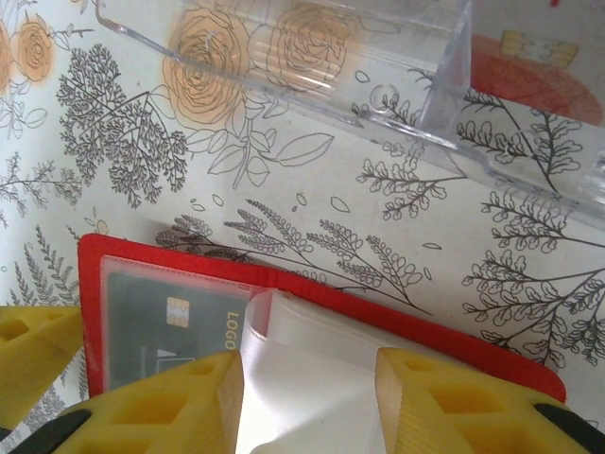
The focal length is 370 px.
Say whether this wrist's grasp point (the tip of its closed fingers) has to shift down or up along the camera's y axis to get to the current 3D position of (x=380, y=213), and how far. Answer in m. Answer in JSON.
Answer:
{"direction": "up", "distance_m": 0.039}

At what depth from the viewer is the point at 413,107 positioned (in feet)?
0.322

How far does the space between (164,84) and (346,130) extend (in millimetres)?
76

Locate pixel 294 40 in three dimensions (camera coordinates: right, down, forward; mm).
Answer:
(-3, -56, 111)

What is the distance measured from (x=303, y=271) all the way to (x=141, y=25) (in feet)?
0.367

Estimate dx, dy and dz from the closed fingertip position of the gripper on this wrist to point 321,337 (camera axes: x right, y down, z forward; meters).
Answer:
(0.004, -0.003, 0.014)

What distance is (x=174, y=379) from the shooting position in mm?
75

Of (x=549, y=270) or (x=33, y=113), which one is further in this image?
(x=33, y=113)

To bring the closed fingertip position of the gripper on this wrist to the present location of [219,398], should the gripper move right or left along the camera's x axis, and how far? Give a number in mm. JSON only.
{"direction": "left", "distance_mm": 18}

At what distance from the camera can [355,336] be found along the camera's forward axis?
0.340 feet

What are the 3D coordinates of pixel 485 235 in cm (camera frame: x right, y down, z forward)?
(4.7, 0.2, 9.5)

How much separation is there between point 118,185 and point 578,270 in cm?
16.6

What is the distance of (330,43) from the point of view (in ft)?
0.348

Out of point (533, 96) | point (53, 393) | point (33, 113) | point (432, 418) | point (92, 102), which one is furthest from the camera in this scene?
point (53, 393)

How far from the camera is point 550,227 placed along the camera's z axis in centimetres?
8.8

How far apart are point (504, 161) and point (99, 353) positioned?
160 millimetres

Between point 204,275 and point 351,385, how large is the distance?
6.0 centimetres

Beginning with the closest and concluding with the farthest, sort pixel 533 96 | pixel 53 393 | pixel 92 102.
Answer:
pixel 533 96, pixel 92 102, pixel 53 393

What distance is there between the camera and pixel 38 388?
0.542 ft

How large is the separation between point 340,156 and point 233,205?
0.045m

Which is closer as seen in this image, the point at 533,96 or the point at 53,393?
the point at 533,96

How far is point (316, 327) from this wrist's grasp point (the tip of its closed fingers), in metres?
0.017

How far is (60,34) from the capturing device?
162 millimetres

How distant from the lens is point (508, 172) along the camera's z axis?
0.090 metres

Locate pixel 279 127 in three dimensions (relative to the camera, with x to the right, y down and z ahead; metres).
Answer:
(-0.008, -0.032, 0.118)

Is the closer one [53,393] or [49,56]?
[49,56]

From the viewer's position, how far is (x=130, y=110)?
14.9cm
